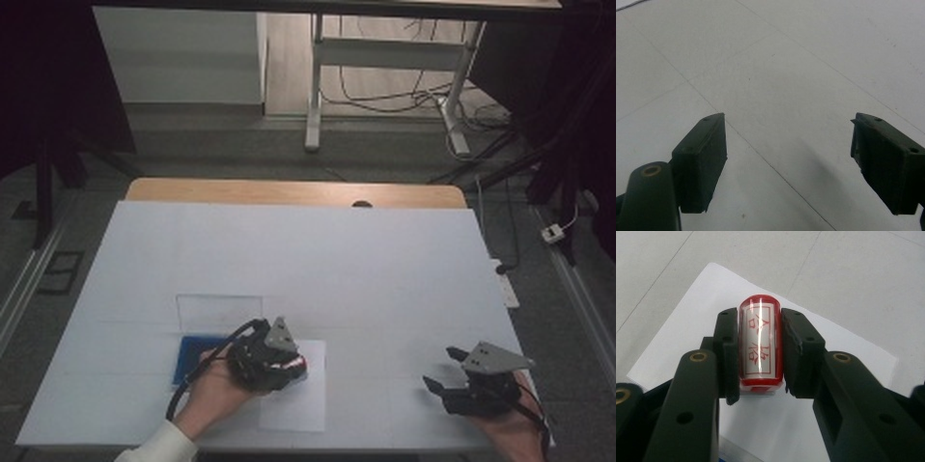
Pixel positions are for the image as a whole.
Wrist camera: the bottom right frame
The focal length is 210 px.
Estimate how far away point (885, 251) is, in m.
0.17
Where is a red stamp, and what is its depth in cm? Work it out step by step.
Location: (760, 346)
Edge pixels: (760, 294), (760, 392)
Span in the image = 392 - 294 = 98 px
Physical span ≈ 5.0 cm
Distance from the camera = focal length × physical span / span in the image = 210 × 5.0 / 98 = 10.7 cm
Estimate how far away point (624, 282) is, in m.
0.15
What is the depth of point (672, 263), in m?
0.16
